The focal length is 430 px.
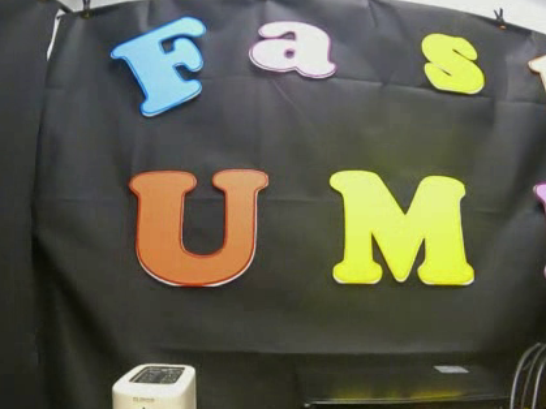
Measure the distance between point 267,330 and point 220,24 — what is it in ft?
3.023

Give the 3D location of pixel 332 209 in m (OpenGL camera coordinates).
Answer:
(0.132, -0.008, -0.918)

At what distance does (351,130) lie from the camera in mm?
996

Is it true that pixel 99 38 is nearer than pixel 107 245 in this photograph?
No

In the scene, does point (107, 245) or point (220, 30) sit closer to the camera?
point (107, 245)

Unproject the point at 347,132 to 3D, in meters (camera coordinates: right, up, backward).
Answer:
(0.180, 0.205, -0.994)

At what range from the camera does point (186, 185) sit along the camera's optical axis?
0.917m

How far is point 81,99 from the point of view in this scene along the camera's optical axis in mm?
942

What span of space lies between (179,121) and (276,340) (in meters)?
0.618

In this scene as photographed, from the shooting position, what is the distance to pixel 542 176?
3.058 ft

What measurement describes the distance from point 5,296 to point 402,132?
3.247 feet

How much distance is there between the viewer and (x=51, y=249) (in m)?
0.812

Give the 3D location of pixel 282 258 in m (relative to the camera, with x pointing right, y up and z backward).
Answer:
(0.020, -0.127, -0.868)

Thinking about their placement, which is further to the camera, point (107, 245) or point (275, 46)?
point (275, 46)

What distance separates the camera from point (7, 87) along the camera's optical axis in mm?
768

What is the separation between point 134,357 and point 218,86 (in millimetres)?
757

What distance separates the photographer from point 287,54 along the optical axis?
105.8cm

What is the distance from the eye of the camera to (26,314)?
0.732 m

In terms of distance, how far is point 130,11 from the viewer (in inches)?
41.76

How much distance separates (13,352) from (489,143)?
4.110 feet

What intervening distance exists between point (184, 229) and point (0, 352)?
48.8 centimetres
